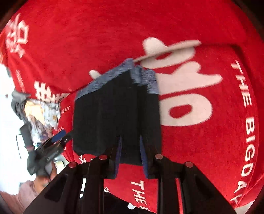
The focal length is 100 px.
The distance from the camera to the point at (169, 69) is 7.6 in.
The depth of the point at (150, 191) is 7.1 in.
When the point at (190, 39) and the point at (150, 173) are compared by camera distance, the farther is the point at (190, 39).
